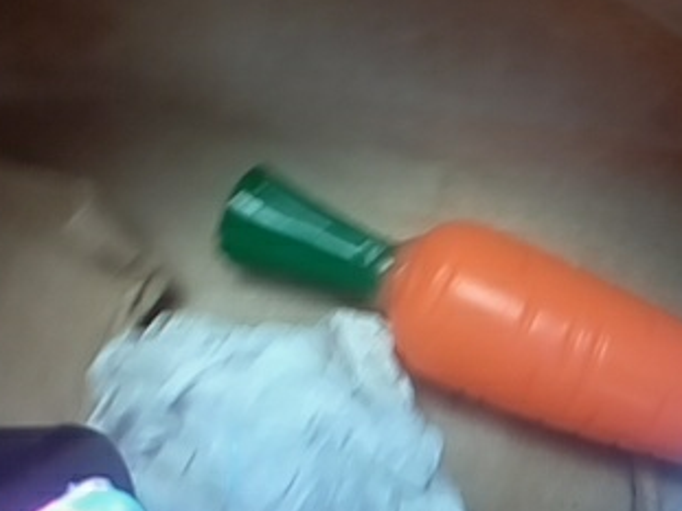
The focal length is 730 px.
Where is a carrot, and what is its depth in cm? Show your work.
Pixel: (498, 321)
Edges: (467, 394), (533, 245)
Apparent size = √((533 − 467)² + (394 − 245)²) = 163 px
Physical size ≈ 2.7 cm
Depth = focal length × physical size ÷ apparent size = 730 × 2.7 ÷ 163 = 12.1 cm
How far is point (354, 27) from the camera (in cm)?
13.5
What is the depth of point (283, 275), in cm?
13.2
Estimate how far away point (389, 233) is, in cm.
14.3
